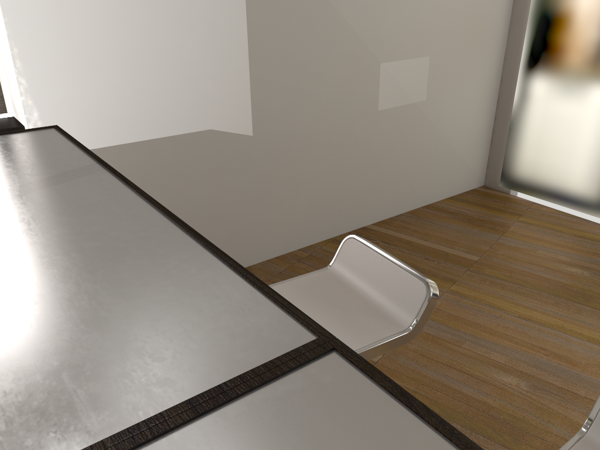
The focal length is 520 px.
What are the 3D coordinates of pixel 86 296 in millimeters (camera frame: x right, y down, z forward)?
(-333, 111, 811)

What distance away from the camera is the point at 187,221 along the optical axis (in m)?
2.82

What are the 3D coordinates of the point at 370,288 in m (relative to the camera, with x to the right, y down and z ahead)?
(0.21, 0.19, 1.53)

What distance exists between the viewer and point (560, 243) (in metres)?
3.48

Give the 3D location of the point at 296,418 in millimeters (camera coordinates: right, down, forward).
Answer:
(-4, 217, 584)

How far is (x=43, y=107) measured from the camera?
2.20 metres

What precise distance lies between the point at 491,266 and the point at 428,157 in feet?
3.44

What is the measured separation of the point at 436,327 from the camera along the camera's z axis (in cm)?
263

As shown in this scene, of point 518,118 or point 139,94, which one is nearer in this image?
point 139,94

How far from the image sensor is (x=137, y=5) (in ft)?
7.51

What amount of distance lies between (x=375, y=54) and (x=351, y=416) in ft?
9.71

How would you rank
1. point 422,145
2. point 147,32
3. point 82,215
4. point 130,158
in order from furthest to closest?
point 422,145 > point 130,158 > point 147,32 > point 82,215

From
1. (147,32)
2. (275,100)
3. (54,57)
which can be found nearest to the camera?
(54,57)

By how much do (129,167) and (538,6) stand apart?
3.07m

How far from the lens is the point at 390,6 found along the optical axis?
10.4ft

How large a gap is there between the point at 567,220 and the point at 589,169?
39 cm

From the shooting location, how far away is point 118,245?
0.97 m

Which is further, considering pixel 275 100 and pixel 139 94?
pixel 275 100

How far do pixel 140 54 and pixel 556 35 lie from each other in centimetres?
289

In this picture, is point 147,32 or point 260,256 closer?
point 147,32

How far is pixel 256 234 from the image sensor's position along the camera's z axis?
123 inches

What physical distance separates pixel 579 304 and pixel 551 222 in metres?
1.11

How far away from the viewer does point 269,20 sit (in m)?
2.70
